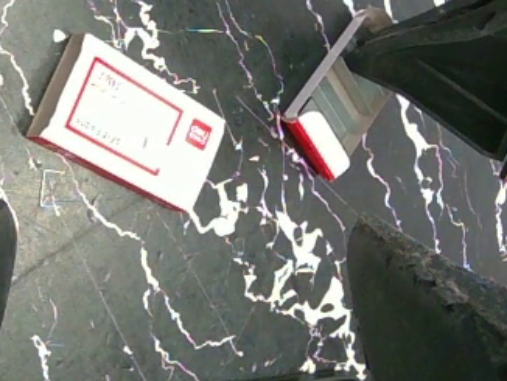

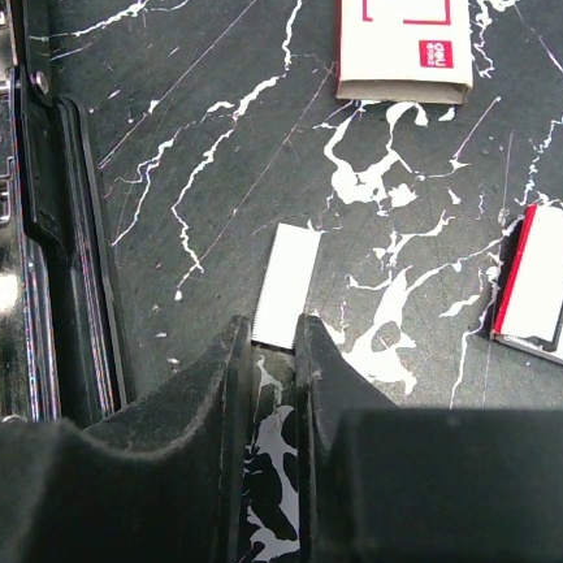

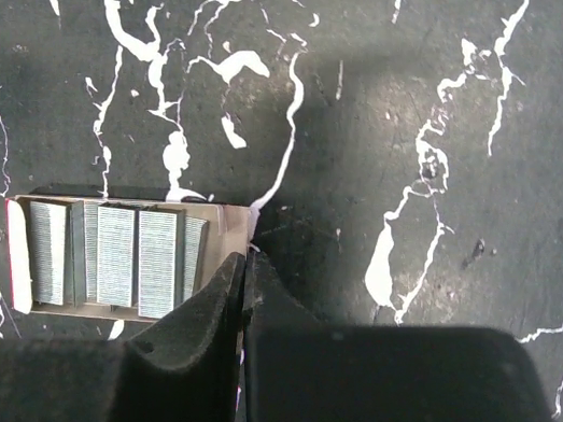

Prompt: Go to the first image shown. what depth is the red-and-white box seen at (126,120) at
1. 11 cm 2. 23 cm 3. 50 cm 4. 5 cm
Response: 2

